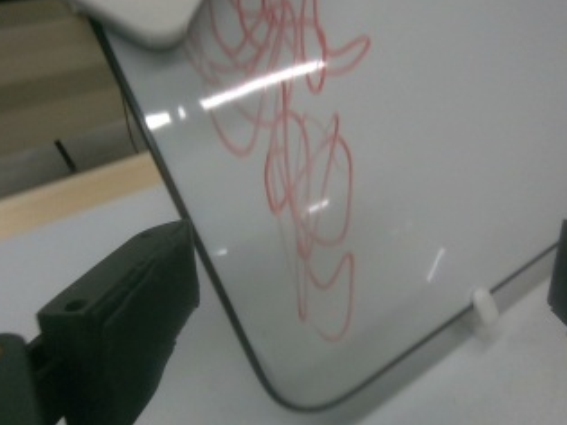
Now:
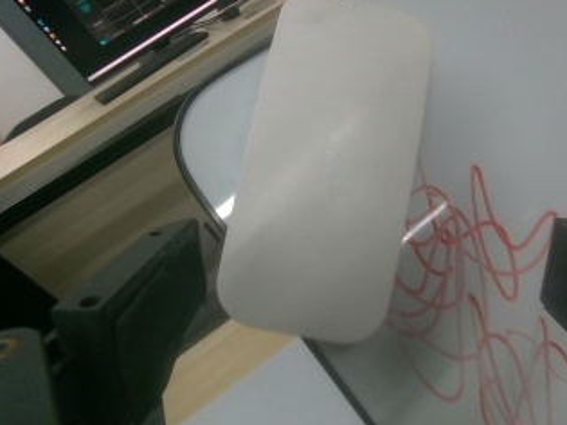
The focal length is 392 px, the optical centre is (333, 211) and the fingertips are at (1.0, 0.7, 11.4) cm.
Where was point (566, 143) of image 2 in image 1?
out of view
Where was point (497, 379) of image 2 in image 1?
[285, 150]
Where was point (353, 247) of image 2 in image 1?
out of view
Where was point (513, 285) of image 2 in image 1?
[320, 82]
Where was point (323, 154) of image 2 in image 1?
out of view
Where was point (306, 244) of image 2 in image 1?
out of view
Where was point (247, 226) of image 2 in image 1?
out of view
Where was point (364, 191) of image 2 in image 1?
out of view
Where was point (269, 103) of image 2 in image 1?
out of view
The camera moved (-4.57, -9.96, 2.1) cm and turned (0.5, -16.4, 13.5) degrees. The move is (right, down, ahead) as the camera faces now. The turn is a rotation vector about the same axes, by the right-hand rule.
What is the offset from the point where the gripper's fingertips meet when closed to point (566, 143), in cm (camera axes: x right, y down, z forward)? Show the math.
Same point in image 1: out of view, so can't triangulate
Estimated depth ≈ 18.1 cm
Right of the camera = (x - centre x) · depth / focal length = (566 - 333) · 18.1 / 392 = 10.8 cm
Down from the camera = (y - centre y) · depth / focal length = (143 - 211) · 18.1 / 392 = -3.1 cm
Offset = (right, down, depth) - fingertips = (10.8, -3.1, 18.1) - (1.0, 0.7, 11.4) = (9.8, -3.8, 6.7) cm
Between the fingers? no
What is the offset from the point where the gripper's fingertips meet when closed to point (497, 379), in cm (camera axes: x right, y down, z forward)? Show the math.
Same point in image 1: (285, 150)
Lens distortion: small
With the camera's turn undone = (285, 150) rotated by (-0.5, 16.4, -13.5) degrees = (384, 153)
Shift in y = 153 - 379 = -226 px
Pixels from centre = 153 - 211 = -58 px
Depth = (focal length · move down - pixels from centre · move ahead) / shift = (392 · (-9.96) - (-58) · 2.1) / (-226) = (-3904.32 - (-121.8)) / (-226) = -3782.52 / (-226) = 16.7 cm
Right of the camera = (x - centre x) · depth / focal length = (497 - 333) · 16.7 / 392 = 7.0 cm
Down from the camera = (y - centre y) · depth / focal length = (379 - 211) · 16.7 / 392 = 7.2 cm
Offset = (right, down, depth) - fingertips = (7.0, 7.2, 16.7) - (1.0, 0.7, 11.4) = (6.0, 6.5, 5.3) cm
Between the fingers? no
